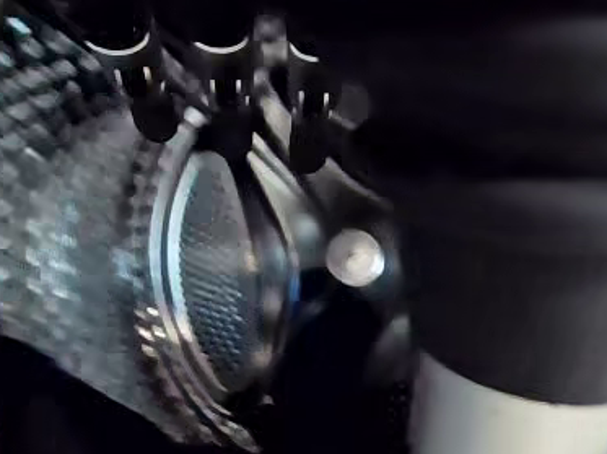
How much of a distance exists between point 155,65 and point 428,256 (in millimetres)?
91

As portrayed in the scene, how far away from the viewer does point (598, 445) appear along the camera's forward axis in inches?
3.18

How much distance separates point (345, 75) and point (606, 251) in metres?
0.04

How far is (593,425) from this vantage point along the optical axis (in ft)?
0.25

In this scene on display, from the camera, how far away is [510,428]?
0.08 metres

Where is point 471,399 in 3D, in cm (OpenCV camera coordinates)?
(2.7, 2.8, 8.1)

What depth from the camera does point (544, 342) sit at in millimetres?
71

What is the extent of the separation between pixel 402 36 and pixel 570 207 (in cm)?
2.9

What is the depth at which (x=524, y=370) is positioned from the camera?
7.5 cm

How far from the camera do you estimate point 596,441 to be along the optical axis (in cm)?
8.0

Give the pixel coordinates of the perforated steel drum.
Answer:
[36,256]

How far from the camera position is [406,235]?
77 millimetres

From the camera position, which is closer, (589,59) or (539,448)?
(589,59)

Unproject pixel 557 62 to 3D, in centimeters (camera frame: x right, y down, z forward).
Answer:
(2.8, -1.8, 5.6)

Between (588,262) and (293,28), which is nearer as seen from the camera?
(588,262)

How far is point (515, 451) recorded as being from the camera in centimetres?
8.2

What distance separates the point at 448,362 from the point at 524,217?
30 millimetres
